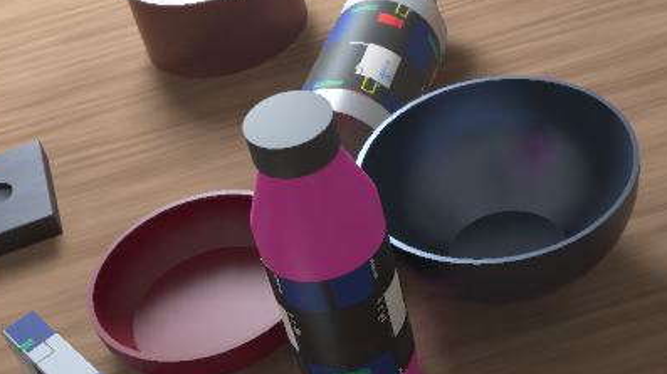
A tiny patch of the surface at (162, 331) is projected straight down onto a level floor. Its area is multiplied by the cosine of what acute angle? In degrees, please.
0
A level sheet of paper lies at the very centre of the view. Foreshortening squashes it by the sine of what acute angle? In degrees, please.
40
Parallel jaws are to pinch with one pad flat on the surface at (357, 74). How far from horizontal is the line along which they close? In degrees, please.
75
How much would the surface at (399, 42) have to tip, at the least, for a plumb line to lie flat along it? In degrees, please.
51
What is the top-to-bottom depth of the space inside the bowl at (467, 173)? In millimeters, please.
50
